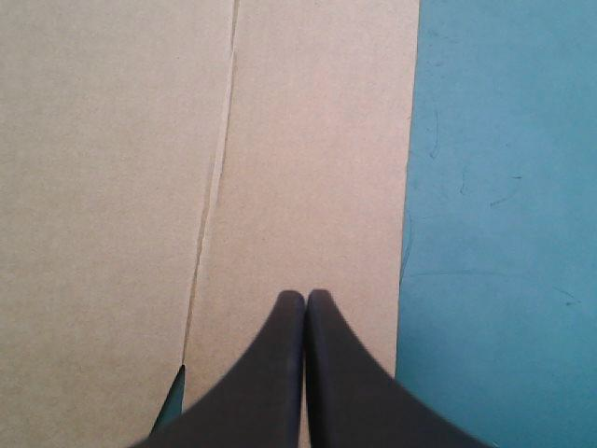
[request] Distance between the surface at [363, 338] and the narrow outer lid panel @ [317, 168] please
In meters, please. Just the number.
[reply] 0.086
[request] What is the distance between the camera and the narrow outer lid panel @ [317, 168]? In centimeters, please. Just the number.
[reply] 23.7
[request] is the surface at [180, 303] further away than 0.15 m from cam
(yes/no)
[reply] Yes
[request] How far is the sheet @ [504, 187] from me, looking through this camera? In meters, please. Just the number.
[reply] 0.229
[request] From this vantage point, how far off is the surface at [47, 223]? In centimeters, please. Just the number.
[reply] 23.9
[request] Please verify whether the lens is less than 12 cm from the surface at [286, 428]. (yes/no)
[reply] Yes
